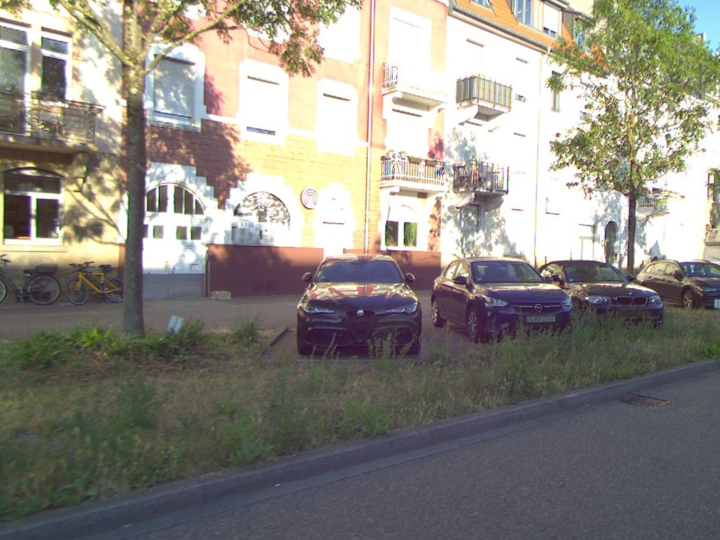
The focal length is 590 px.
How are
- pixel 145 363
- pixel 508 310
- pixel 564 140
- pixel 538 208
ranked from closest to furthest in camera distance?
1. pixel 145 363
2. pixel 508 310
3. pixel 564 140
4. pixel 538 208

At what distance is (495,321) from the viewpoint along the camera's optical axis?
8.40 meters

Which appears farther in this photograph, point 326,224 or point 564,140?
point 326,224

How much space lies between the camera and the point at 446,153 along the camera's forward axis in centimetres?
2320

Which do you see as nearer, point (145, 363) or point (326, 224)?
point (145, 363)

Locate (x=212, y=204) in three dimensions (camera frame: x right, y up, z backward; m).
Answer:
(-4.32, 1.85, -17.61)

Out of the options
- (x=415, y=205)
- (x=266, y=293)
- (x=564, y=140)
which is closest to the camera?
(x=564, y=140)

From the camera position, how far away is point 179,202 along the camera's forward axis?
64.9 ft

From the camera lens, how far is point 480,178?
78.1 feet

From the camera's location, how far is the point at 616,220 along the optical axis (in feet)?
103

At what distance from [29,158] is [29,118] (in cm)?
97

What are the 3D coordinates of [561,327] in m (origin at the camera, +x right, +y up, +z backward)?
(2.85, -0.78, -8.14)

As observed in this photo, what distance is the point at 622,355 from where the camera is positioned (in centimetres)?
784

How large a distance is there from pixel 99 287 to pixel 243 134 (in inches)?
236

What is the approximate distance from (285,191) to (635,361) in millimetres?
13479

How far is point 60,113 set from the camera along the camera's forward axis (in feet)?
48.6

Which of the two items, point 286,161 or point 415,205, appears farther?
point 415,205

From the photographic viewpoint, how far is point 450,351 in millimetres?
7847

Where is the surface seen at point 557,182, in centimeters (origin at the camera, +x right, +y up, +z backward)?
(949, 405, -2758)

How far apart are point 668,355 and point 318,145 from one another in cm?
1391

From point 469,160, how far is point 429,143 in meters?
2.62

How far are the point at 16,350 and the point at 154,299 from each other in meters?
9.36

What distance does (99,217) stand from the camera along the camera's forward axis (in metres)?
15.7
